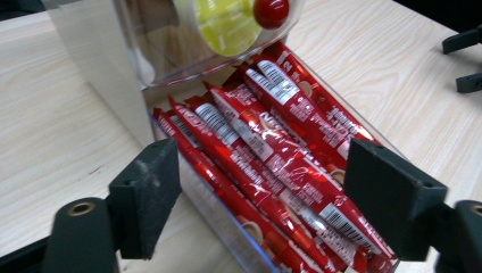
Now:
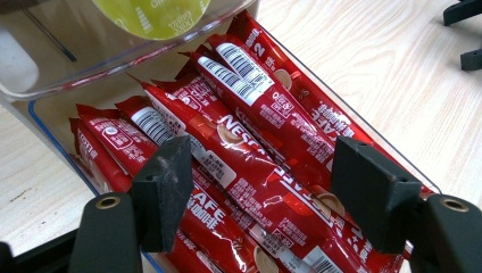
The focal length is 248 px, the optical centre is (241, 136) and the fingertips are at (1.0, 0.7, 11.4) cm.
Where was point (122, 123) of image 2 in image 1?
[191, 112]
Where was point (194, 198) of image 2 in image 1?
[245, 164]
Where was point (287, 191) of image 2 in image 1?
[309, 165]
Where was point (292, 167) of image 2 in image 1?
[312, 150]
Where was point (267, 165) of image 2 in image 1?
[294, 147]
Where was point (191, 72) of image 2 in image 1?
[236, 80]
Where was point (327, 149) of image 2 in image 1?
[338, 137]
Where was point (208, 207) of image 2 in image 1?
[254, 172]
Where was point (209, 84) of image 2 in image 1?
[251, 89]
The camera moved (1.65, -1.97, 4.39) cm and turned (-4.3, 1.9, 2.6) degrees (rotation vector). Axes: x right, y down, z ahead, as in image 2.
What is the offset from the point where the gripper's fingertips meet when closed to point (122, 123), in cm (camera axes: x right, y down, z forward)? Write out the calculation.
In image 1: (191, 112)
Lens distortion: small
Without the rotation = (191, 112) rotated by (4.3, -1.9, -2.6) degrees = (180, 95)
Parallax in x = 180 - 122 = 58 px
Pixels from centre = 180 - 241 = -61 px
Depth = (focal length · move right - pixels from centre · move ahead) / parallax = (248 · 1.65 - (-61) · 4.39) / 58 = (409.2 - (-267.79)) / 58 = 676.99 / 58 = 11.7 cm
Right of the camera = (x - centre x) · depth / focal length = (122 - 241) · 11.7 / 248 = -5.6 cm
Down from the camera = (y - centre y) · depth / focal length = (123 - 136) · 11.7 / 248 = -0.6 cm
From the fingertips = (right, down, depth) - fingertips = (-5.6, -0.6, 11.7) - (1.0, 0.7, 11.4) = (-6.6, -1.3, 0.3) cm
If I closed now, would that point be between the fingertips? no
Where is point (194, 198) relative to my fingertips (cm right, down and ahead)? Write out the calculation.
In image 1: (245, 164)
Lens distortion: small
Without the rotation = (245, 164) rotated by (4.3, -1.9, -2.6) degrees = (238, 145)
Parallax in y = 145 - 198 = -53 px
Pixels from centre = 145 - 136 = 9 px
Depth = (focal length · move down - pixels from centre · move ahead) / parallax = (248 · (-1.97) - 9 · 4.39) / (-53) = (-488.56 - 39.51) / (-53) = -528.07 / (-53) = 10.0 cm
Right of the camera = (x - centre x) · depth / focal length = (194 - 241) · 10.0 / 248 = -1.9 cm
Down from the camera = (y - centre y) · depth / focal length = (198 - 136) · 10.0 / 248 = 2.5 cm
From the fingertips = (right, down, depth) - fingertips = (-1.9, 2.5, 10.0) - (1.0, 0.7, 11.4) = (-2.9, 1.8, -1.4) cm
If I closed now, would that point be between the fingertips? maybe
